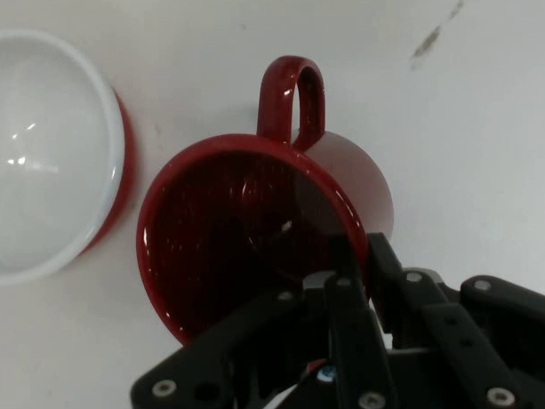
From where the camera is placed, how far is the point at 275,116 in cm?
19.3

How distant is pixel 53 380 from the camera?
0.376m

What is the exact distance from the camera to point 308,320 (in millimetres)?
143

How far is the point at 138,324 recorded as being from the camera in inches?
14.30

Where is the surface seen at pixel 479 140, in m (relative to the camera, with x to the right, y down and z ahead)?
(0.121, -0.037, 0.316)

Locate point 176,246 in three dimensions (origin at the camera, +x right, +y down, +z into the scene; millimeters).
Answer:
(-41, 18, 232)

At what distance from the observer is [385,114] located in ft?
1.075

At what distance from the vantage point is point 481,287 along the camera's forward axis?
0.484 feet

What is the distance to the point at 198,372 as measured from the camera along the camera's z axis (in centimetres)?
11.4

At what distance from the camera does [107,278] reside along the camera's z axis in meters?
0.371

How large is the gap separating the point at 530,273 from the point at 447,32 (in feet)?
0.487

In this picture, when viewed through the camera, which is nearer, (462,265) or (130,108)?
(462,265)

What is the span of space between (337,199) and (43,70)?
0.274 m

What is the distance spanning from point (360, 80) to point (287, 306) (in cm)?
22.3

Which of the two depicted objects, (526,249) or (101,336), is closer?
(526,249)

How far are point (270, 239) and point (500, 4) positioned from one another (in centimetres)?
19.6

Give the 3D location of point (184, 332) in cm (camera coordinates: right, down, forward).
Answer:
(-3.5, 5.2, 21.7)

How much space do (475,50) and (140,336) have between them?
277 millimetres

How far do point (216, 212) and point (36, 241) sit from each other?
0.186 metres

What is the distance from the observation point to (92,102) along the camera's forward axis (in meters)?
0.366

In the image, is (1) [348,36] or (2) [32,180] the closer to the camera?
(1) [348,36]
